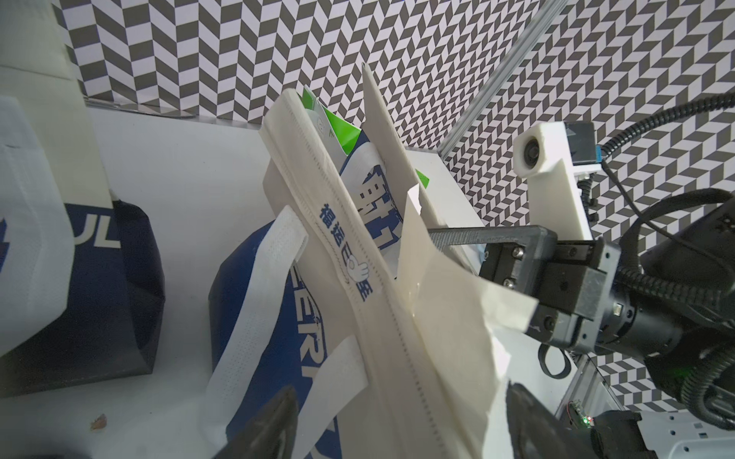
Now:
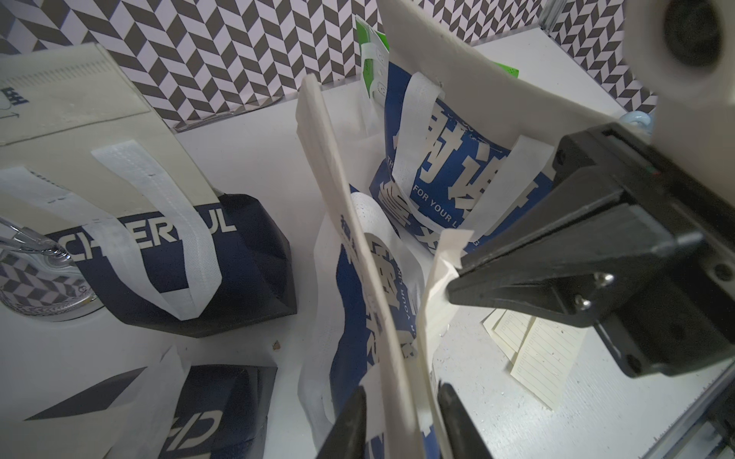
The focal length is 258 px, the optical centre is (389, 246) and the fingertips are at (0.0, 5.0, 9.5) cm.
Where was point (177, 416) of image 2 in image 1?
out of view
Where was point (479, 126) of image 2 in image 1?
[400, 209]
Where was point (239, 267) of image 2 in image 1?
[96, 297]
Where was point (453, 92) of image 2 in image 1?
[390, 174]
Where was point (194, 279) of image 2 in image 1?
[8, 304]
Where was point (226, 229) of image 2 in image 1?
[102, 244]
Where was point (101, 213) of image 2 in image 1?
out of view
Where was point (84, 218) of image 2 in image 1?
out of view
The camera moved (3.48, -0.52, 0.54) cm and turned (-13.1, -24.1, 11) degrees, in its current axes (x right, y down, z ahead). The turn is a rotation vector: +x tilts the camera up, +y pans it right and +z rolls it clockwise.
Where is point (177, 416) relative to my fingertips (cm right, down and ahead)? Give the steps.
Same point in image 1: out of view, so can't triangulate
Depth by eye ≈ 15.3 cm
Right of the camera ≈ -12.8 cm
Down from the camera ≈ 9.5 cm
From the fingertips = (right, down, depth) - fingertips = (-12.8, 9.5, 15.3) - (0.0, 5.0, 9.5) = (-12.8, 4.5, 5.8) cm
Between the fingers? no
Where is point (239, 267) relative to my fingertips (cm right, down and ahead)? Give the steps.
Same point in image 1: (96, 297)
Lens distortion: small
Corrected for the turn = (96, 297) rotated by (13.1, 24.1, -11) degrees = (281, 262)
Disparity in x = 281 - 239 = 42 px
Pixels from centre = 281 - 389 = -108 px
Depth = (focal length × move right - pixels from centre × move ahead) / disparity = (258 × 3.48 - (-108) × 0.54) / 42 = (897.84 - (-58.32)) / 42 = 956.16 / 42 = 22.8 cm
Right of the camera ≈ -13.4 cm
Down from the camera ≈ 1.8 cm
From the fingertips = (right, down, depth) - fingertips = (-13.4, 1.8, 22.8) - (0.0, 5.0, 9.5) = (-13.4, -3.2, 13.3) cm
Between the fingers? no
